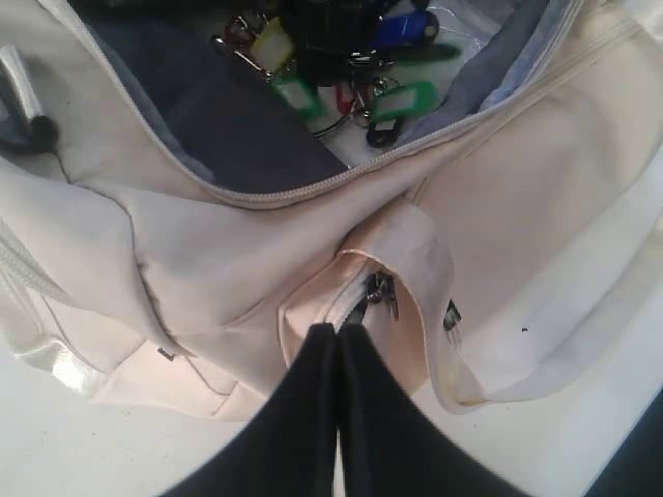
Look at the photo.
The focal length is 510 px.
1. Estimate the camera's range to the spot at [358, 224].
The spot at [358, 224] appears at a camera distance of 20.8 centimeters.
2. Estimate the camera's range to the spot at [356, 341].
The spot at [356, 341] appears at a camera distance of 10.4 centimeters.
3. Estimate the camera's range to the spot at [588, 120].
The spot at [588, 120] appears at a camera distance of 30.4 centimeters.
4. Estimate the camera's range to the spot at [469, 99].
The spot at [469, 99] appears at a camera distance of 24.3 centimeters.
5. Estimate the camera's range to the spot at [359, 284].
The spot at [359, 284] appears at a camera distance of 19.3 centimeters.
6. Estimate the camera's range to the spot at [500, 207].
The spot at [500, 207] appears at a camera distance of 27.9 centimeters.
